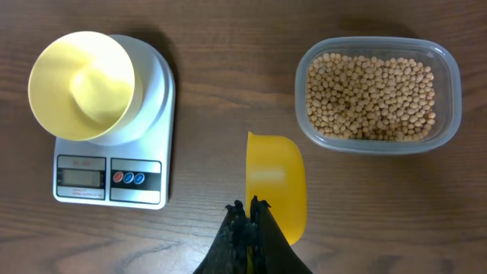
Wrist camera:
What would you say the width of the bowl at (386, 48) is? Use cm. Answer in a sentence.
Edge to edge, the bowl at (386, 48) spans 16.1cm.
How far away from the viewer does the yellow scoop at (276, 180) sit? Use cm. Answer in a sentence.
In camera coordinates, the yellow scoop at (276, 180) has a depth of 10.6cm.
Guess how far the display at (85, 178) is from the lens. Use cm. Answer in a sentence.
The z-distance from the camera to the display at (85, 178) is 31.6cm.
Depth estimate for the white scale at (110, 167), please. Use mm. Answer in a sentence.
The distance between the lens and the white scale at (110, 167) is 314mm.
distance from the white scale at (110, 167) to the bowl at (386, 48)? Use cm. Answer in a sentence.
The white scale at (110, 167) and the bowl at (386, 48) sit about 35.2cm from each other.
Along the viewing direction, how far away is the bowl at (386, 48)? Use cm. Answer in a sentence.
Along the camera's viewing axis, the bowl at (386, 48) is 26.1cm out.
